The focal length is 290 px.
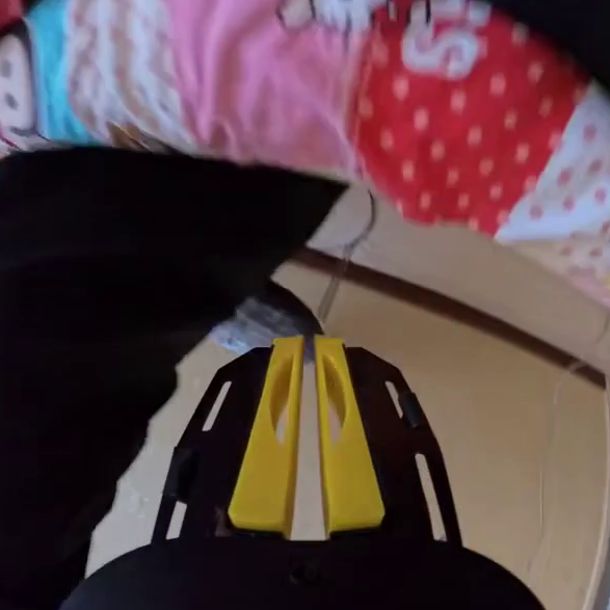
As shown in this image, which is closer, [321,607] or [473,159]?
[321,607]

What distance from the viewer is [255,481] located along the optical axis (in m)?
0.061

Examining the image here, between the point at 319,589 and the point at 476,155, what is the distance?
0.225 metres

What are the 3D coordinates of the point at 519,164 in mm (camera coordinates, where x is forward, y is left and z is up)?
(153, -140, 98)

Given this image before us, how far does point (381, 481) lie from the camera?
0.061 metres

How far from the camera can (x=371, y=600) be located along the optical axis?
0.033 metres

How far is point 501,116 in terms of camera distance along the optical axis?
5.27 inches

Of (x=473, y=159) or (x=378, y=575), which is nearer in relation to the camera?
(x=378, y=575)

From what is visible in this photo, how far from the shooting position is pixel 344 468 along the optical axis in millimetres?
65

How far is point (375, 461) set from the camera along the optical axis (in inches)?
2.62

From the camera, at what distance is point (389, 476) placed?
6.3 centimetres

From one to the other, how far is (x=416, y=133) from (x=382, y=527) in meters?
0.200

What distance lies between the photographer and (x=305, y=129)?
6.78 inches

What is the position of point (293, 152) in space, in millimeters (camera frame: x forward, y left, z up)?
(190, 8, 106)

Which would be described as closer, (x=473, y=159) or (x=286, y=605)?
(x=286, y=605)

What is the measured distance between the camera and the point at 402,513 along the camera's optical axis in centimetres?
5.4

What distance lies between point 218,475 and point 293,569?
0.101 ft

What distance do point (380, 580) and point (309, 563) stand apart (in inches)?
0.54

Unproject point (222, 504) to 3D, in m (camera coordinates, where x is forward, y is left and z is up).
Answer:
(0.055, 0.019, -0.045)

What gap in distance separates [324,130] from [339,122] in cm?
1.2
